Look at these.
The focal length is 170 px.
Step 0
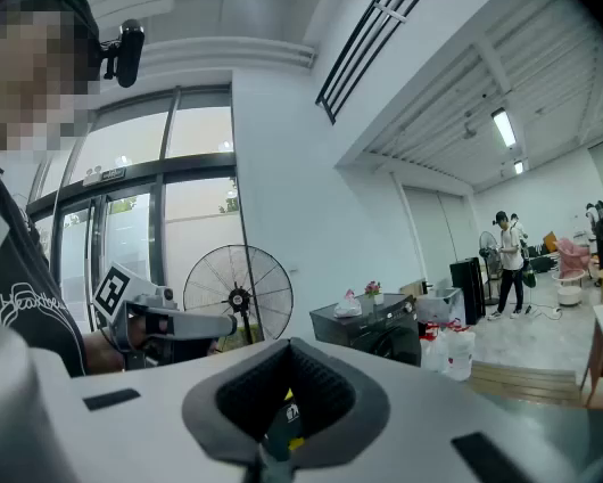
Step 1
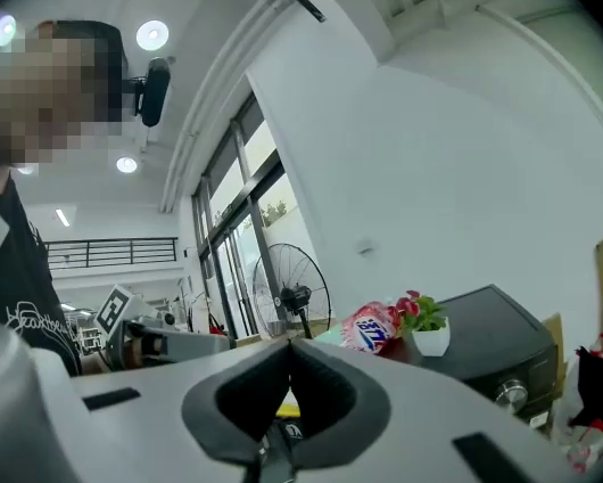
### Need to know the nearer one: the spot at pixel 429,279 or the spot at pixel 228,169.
spot at pixel 429,279

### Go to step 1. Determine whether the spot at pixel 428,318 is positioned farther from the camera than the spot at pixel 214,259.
No.

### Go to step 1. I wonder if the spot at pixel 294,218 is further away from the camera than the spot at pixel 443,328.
Yes.

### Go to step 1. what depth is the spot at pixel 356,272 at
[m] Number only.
1.12

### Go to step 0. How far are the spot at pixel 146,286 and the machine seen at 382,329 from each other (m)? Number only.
1.08

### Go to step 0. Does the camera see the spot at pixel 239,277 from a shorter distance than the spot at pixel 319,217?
Yes.

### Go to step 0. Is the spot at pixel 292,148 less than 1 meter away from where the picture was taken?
No.

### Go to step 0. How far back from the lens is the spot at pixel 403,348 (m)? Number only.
0.91

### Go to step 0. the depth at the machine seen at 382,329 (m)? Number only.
0.87

